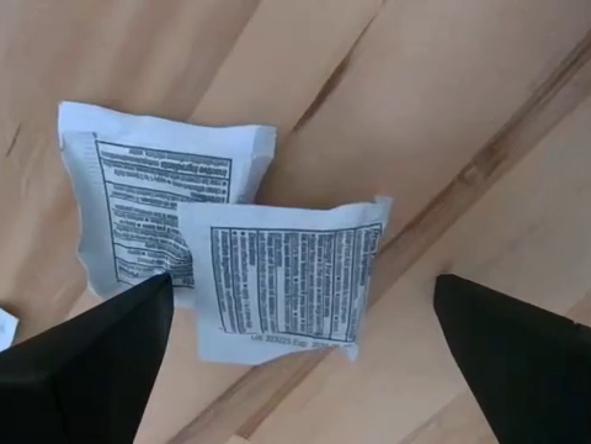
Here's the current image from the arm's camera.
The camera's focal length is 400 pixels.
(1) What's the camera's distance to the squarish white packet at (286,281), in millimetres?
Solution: 97 mm.
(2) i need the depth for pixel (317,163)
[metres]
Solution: 0.096 m.
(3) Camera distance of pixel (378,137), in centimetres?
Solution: 9.4 cm.
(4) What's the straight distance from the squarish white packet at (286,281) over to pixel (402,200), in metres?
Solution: 0.035 m.
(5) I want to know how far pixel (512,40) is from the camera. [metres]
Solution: 0.086 m.
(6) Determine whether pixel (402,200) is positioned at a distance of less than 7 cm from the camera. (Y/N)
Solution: N.
